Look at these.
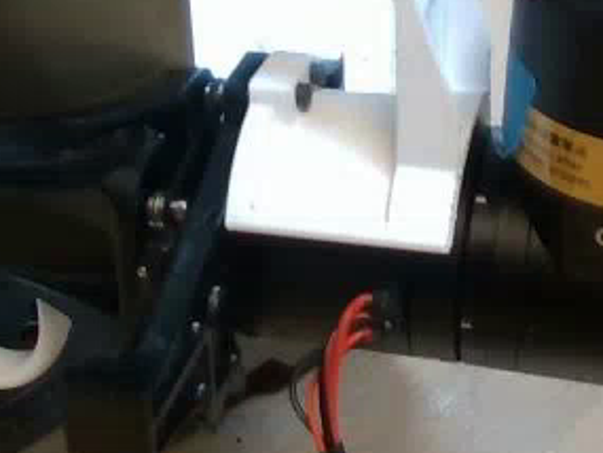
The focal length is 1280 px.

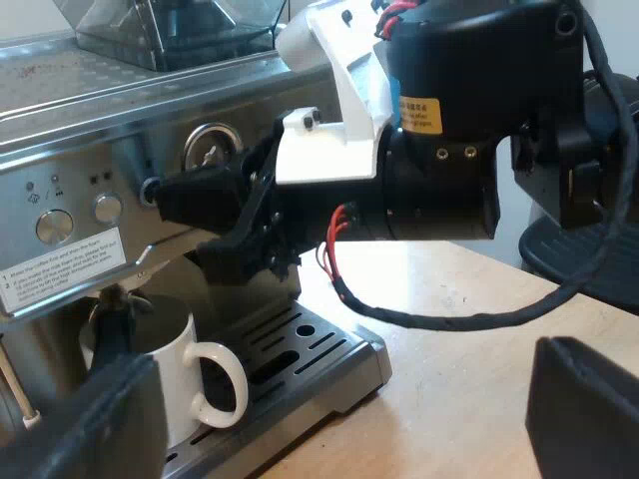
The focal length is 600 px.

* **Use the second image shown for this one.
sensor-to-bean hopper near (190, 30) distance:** 16.3 in
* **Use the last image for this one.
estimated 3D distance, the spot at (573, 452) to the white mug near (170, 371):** 14.5 in
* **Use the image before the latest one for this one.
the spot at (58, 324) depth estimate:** 14.6 in
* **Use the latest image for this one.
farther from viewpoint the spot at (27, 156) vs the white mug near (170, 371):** the white mug near (170, 371)
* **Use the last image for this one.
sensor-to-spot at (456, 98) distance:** 9.5 in
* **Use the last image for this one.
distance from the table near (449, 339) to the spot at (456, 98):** 18.0 in
